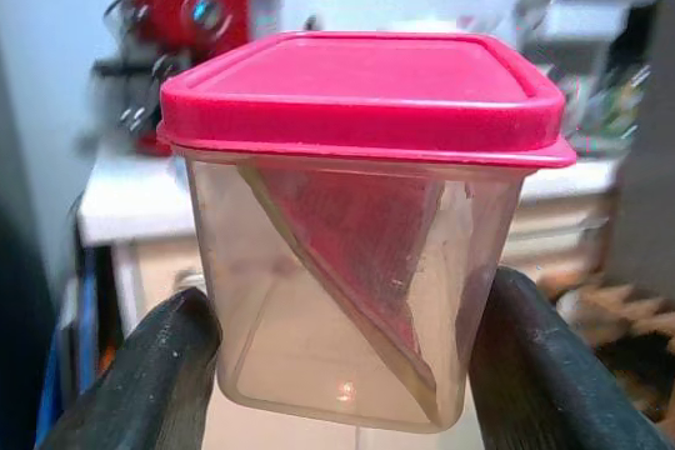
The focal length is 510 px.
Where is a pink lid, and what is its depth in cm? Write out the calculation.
Location: (369, 95)
Edges: (165, 83), (563, 105)
Apparent size = √((563 - 165)² + (105 - 83)²) = 399 px
Real size ≈ 6.0 cm
Distance = focal length · real size / apparent size = 510 · 6.0 / 399 = 7.7 cm
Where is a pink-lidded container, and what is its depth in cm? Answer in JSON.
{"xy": [361, 163], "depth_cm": 7.5}
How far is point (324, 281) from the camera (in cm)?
9.4
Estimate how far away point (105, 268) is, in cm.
57.7
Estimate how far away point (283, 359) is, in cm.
10.9
